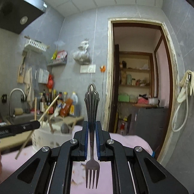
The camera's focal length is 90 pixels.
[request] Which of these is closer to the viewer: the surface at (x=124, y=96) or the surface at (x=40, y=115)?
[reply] The surface at (x=40, y=115).
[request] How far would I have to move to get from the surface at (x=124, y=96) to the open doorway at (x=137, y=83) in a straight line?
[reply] 45.6 cm.
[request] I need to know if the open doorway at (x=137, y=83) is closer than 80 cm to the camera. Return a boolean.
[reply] False
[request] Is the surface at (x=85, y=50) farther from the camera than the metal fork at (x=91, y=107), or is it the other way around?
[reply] The surface at (x=85, y=50).
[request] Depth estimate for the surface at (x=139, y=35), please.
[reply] 154.6 cm.
